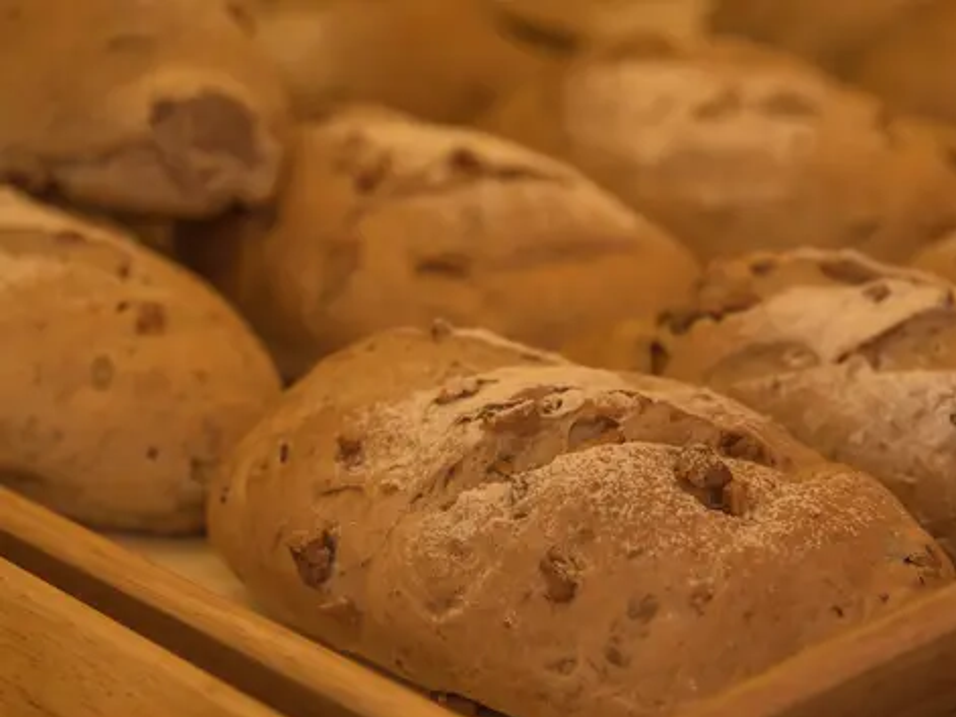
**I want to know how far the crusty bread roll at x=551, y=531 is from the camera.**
490 mm

